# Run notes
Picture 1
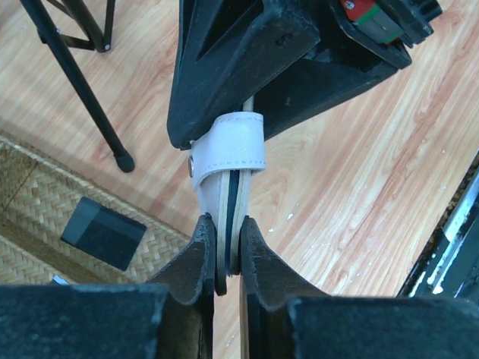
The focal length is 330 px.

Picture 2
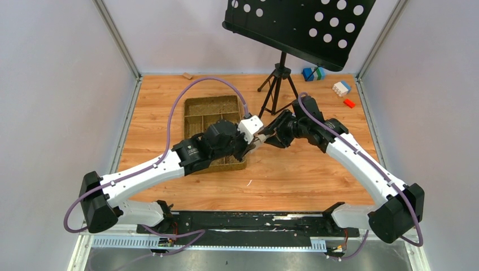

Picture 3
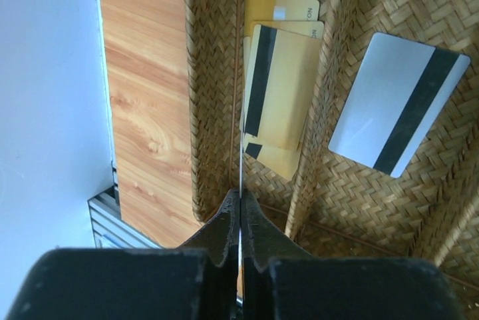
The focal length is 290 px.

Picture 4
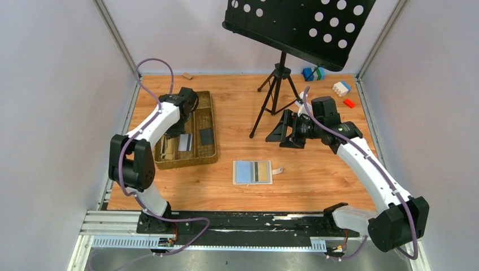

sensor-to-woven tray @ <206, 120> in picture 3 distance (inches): 8.5
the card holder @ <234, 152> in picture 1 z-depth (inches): 4.8
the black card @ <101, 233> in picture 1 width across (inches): 2.1
